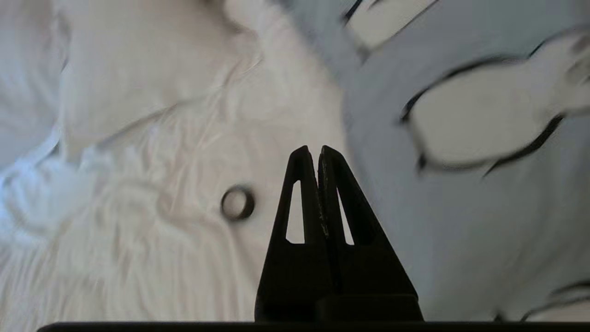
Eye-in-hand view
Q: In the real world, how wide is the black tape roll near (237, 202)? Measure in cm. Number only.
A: 5.8
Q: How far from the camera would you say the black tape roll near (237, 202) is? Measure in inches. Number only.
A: 18.5
